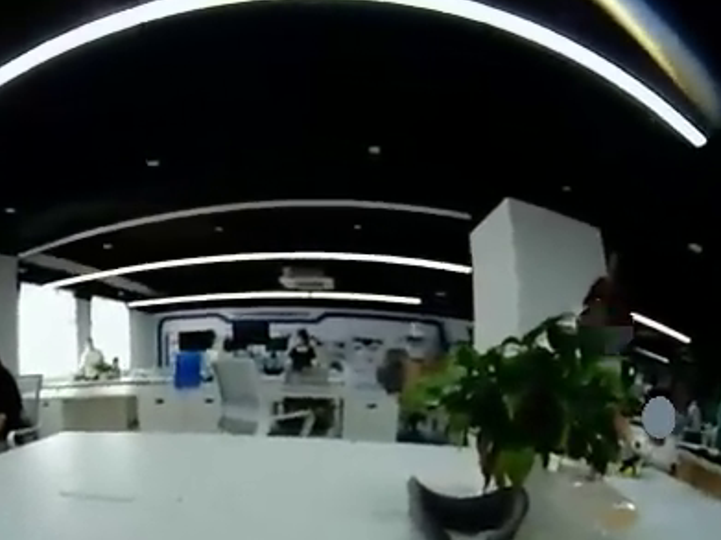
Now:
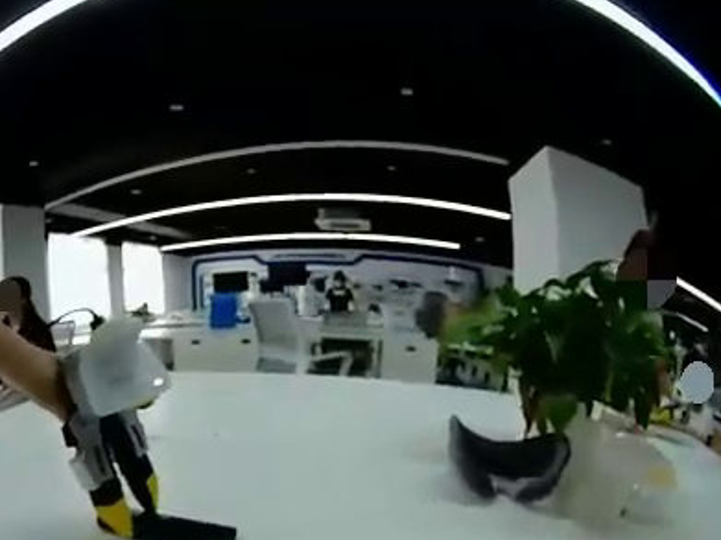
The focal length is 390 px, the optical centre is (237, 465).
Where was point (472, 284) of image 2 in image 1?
[434, 338]
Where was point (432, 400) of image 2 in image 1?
[392, 459]
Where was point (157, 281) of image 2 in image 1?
[124, 337]
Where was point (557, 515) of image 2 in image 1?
out of view
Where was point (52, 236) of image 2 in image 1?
[24, 286]
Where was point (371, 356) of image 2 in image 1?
[333, 414]
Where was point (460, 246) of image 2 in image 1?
[421, 301]
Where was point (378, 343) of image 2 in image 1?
[340, 401]
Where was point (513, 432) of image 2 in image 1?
[472, 488]
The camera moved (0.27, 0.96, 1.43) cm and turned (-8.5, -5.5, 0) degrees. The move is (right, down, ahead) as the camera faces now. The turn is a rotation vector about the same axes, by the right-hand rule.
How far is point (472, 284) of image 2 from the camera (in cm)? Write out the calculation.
In image 1: (434, 338)
Lens distortion: too large to triangulate
Depth ≈ 413.9 cm
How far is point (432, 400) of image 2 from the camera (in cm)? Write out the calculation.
In image 1: (392, 459)
Lens distortion: too large to triangulate
Depth ≈ 84.2 cm
